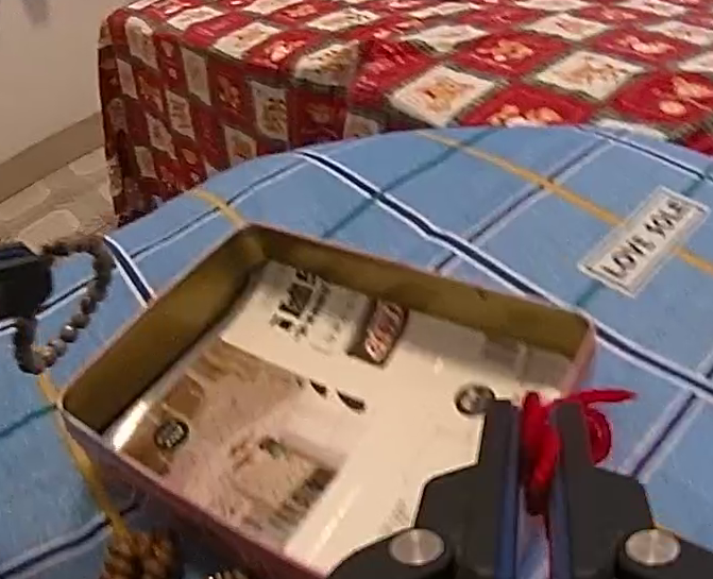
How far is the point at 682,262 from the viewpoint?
32.7 cm

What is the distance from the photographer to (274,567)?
20.9 cm

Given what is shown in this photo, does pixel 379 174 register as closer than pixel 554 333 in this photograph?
No

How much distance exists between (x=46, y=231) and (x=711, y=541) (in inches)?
71.57

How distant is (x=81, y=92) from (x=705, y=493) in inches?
84.31

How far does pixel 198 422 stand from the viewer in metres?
0.308

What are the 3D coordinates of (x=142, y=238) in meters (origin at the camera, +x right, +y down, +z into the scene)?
(-0.145, -0.032, 0.422)

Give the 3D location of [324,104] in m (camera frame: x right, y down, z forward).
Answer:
(-0.041, -0.206, 0.718)

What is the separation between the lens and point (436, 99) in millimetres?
577

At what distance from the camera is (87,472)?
0.291 metres

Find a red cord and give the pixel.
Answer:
(546, 441)

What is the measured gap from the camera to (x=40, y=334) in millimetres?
358

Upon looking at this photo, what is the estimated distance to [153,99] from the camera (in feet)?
3.553

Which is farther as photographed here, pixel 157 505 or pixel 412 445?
pixel 412 445

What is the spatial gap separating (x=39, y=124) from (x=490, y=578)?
2173 millimetres

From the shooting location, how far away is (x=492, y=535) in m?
0.080

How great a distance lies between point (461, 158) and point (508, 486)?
0.368m

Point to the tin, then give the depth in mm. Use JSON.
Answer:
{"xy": [142, 351], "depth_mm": 314}

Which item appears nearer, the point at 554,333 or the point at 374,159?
the point at 554,333
